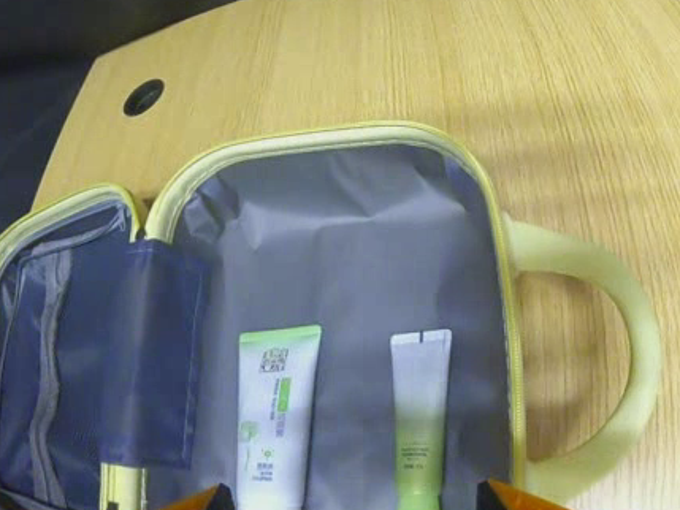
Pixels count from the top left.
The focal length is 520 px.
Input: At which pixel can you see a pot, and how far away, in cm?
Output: No pot in this image
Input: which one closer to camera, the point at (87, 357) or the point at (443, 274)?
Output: The point at (443, 274)
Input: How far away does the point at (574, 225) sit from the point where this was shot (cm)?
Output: 30.6 cm
